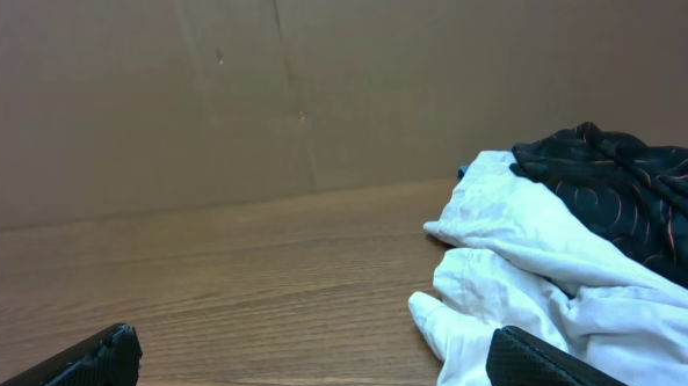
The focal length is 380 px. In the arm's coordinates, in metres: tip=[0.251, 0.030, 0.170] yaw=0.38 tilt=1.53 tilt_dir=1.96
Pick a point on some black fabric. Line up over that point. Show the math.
Black fabric: at (616, 179)
Going straight down, the gripper lands: below the image
Gap right in the image ~ 0.294 m
Gap up in the image ~ 0.295 m
Image right, in the arm's axes = (cos(yaw), sin(yaw)) = (cos(0.38), sin(0.38)) = (0.929, 0.371)
Image up, in the arm's axes = (-sin(yaw), cos(yaw)) = (-0.371, 0.929)
Move = gap right * image right + gap up * image up = 0.294 * (0.929, 0.371) + 0.295 * (-0.371, 0.929) = (0.164, 0.383) m
Goal = tip + move = (0.251, 0.030) + (0.164, 0.383) = (0.415, 0.413) m
Length of the move = sqrt(0.164**2 + 0.383**2) = 0.417 m
Lined up to begin with (within 0.02 m)? 0.417 >= 0.02, so no
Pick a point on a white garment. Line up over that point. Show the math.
White garment: at (521, 239)
Going straight down, the gripper lands: below the image
Gap right in the image ~ 0.158 m
Gap up in the image ~ 0.212 m
Image right, in the arm's axes = (cos(yaw), sin(yaw)) = (cos(0.38), sin(0.38)) = (0.929, 0.371)
Image up, in the arm's axes = (-sin(yaw), cos(yaw)) = (-0.371, 0.929)
Move = gap right * image right + gap up * image up = 0.158 * (0.929, 0.371) + 0.212 * (-0.371, 0.929) = (0.068, 0.256) m
Goal = tip + move = (0.251, 0.030) + (0.068, 0.256) = (0.319, 0.286) m
Length of the move = sqrt(0.068**2 + 0.256**2) = 0.265 m
Lined up to begin with (within 0.02 m)? 0.265 >= 0.02, so no
